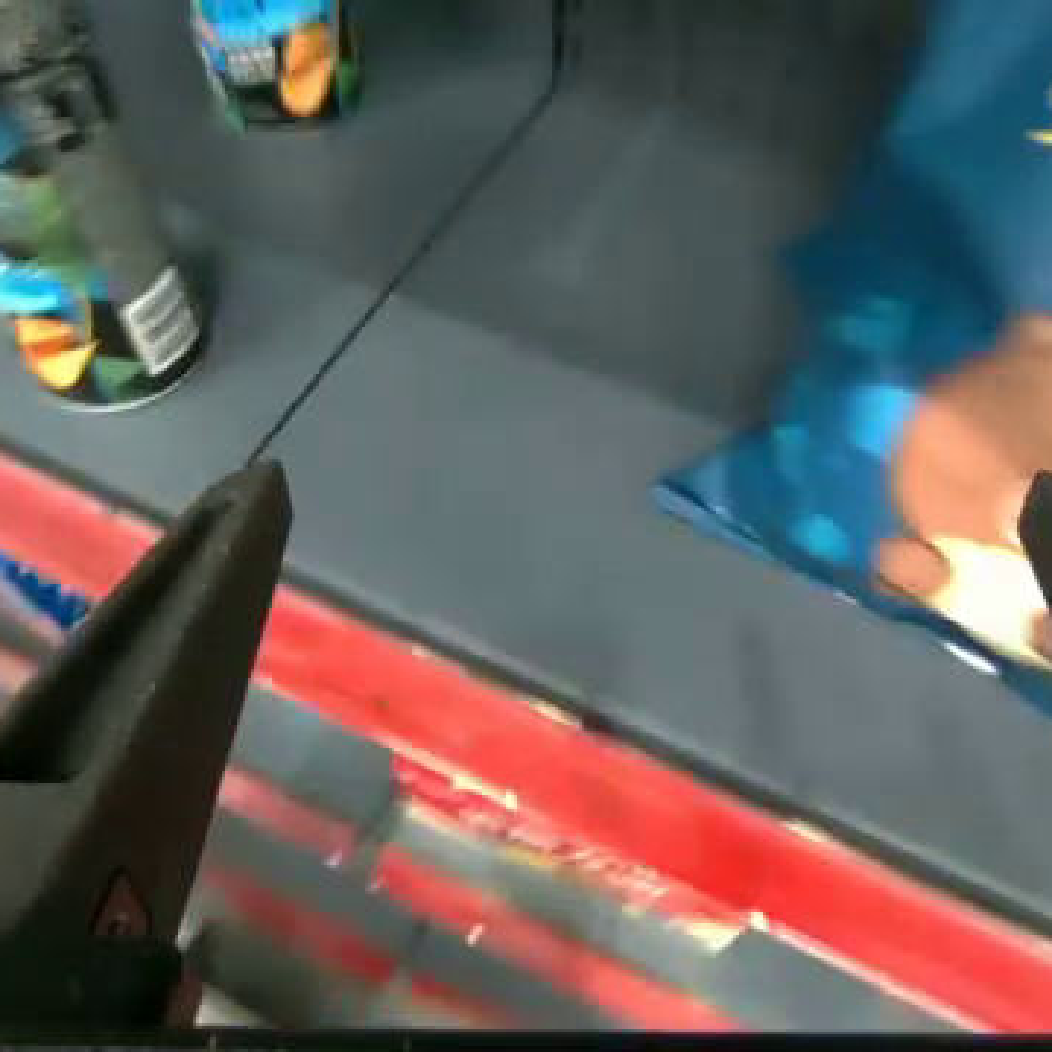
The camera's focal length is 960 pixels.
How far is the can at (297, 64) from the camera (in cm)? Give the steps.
Actual span ≈ 5.8 cm
Endpoints: (206, 64), (357, 64)
Apparent span = 357 - 206 = 151 px
Depth = focal length × actual span / apparent span = 960 × 5.8 / 151 = 36.9 cm
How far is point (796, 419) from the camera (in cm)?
26.6
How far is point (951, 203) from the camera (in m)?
0.218
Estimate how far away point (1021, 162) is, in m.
0.205
